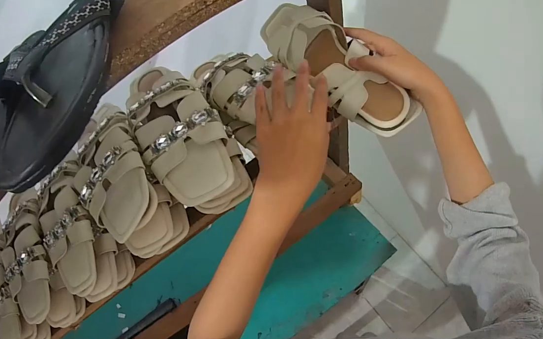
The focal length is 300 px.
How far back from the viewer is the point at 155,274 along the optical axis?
2.589ft

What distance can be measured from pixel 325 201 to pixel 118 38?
0.484 metres

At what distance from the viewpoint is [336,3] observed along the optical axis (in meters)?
0.372

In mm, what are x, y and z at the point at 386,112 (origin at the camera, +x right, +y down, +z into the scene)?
(137, -69, 339)

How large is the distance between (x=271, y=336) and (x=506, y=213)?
59.9cm

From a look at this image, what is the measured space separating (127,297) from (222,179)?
712 millimetres

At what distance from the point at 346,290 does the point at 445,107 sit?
527 millimetres

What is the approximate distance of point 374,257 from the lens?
710 mm

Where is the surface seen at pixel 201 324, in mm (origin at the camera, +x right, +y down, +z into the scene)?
(-78, 169, 297)

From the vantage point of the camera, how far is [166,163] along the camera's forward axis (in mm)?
325

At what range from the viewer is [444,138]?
1.057 feet

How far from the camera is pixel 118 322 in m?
0.757

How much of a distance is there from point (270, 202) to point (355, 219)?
0.562 meters

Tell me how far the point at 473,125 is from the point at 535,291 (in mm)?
522

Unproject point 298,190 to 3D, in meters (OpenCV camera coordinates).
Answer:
(0.026, 0.020, 0.291)

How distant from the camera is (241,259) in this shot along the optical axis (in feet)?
0.955

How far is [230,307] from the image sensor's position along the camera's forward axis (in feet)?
0.947

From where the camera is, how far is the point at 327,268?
0.722m
